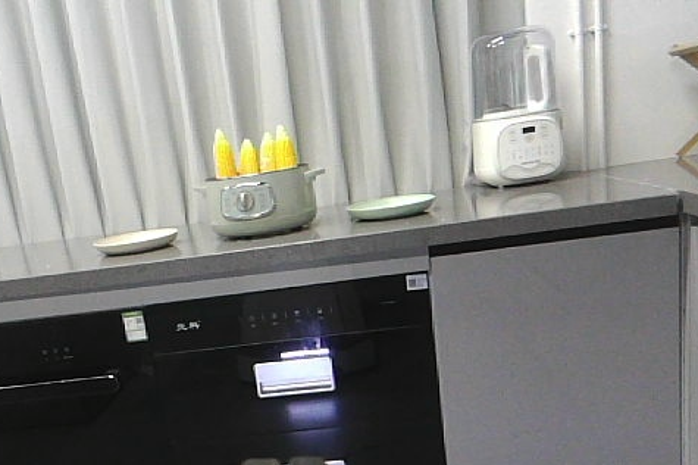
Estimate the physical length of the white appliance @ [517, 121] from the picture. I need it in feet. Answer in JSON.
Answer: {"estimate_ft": 1.2}
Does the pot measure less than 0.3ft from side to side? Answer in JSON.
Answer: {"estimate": false}
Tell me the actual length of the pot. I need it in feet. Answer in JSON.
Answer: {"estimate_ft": 0.8}
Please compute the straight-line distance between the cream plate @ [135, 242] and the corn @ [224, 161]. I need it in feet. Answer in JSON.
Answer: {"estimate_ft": 0.9}
